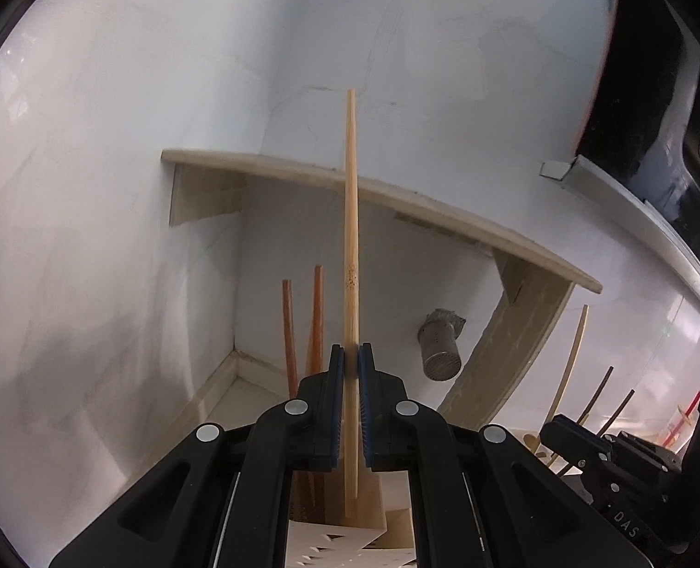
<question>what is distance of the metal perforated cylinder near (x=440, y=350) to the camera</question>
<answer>approx. 26.3 centimetres</answer>
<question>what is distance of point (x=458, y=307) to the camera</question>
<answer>approx. 30.0 centimetres</answer>
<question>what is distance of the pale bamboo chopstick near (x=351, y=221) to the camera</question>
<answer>approx. 13.5 centimetres</answer>
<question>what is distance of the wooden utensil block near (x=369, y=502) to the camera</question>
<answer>approx. 11.8 centimetres</answer>
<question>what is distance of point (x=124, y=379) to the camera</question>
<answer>approx. 15.8 centimetres</answer>
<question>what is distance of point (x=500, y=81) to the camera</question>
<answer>approx. 20.7 centimetres</answer>
